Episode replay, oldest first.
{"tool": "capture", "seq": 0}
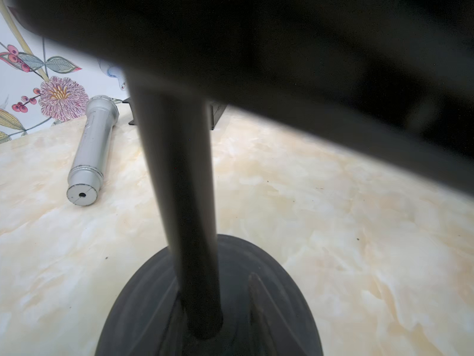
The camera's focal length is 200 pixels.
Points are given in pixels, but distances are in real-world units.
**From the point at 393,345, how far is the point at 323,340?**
The segment joining the point at 393,345 and the point at 323,340 has a length of 3.6 cm.

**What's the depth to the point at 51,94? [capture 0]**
The point at 51,94 lies at roughly 35.8 cm from the camera.

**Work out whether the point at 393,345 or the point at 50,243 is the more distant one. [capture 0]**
Given the point at 393,345 and the point at 50,243, the farther one from the lens is the point at 50,243.

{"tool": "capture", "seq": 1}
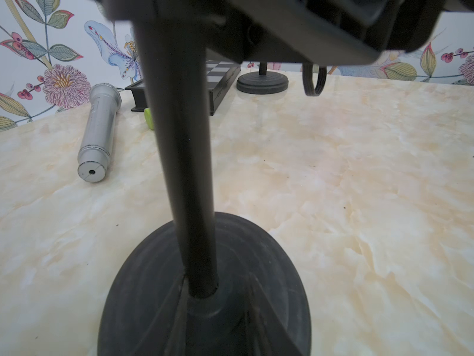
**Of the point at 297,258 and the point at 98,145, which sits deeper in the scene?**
Between the point at 297,258 and the point at 98,145, the one lying at greater depth is the point at 98,145.

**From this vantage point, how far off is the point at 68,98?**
In camera coordinates, the point at 68,98 has a depth of 39.4 cm.

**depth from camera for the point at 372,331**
The distance from the camera to the point at 372,331 is 11.8 cm.

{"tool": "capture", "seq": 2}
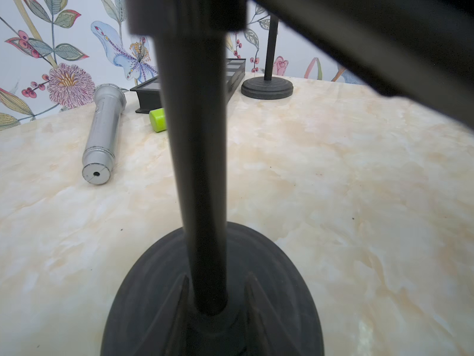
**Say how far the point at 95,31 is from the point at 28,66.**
The direct distance between the point at 95,31 and the point at 28,66 works out to 15.1 cm.

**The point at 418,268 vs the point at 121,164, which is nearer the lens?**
Looking at the point at 418,268 and the point at 121,164, what sits nearer the lens is the point at 418,268.

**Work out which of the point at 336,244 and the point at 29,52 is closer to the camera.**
Looking at the point at 336,244 and the point at 29,52, what sits nearer the lens is the point at 336,244.

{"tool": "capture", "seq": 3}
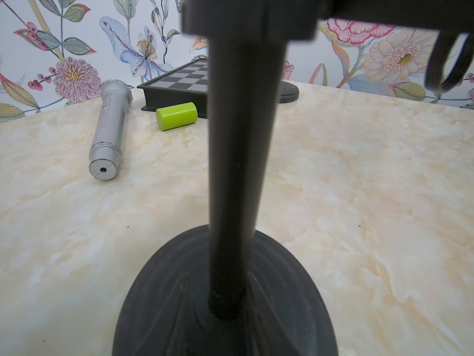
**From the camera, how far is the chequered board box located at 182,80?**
The z-distance from the camera to the chequered board box located at 182,80 is 38.0 cm.

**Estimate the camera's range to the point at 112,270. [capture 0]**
The camera's distance to the point at 112,270 comes out to 14.0 cm.

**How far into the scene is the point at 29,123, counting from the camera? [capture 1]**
The z-distance from the camera to the point at 29,123 is 33.2 cm.

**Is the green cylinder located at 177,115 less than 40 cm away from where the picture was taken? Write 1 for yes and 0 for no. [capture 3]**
1

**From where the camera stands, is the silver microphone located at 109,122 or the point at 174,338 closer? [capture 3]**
Looking at the silver microphone located at 109,122 and the point at 174,338, what sits nearer the lens is the point at 174,338.

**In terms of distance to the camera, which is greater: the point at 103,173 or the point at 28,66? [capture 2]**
From the camera's viewpoint, the farther of the point at 103,173 and the point at 28,66 is the point at 28,66.

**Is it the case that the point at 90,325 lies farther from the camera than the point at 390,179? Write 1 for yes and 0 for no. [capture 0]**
0

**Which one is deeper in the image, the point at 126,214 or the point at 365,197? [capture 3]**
Out of the point at 365,197 and the point at 126,214, the one further from the camera is the point at 365,197.

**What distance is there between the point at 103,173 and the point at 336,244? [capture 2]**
The real-world distance between the point at 103,173 and the point at 336,244 is approximately 22.0 cm.

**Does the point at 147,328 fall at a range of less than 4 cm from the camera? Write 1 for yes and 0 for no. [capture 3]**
0

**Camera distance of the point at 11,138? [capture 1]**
The photo places the point at 11,138 at a depth of 28.6 cm.

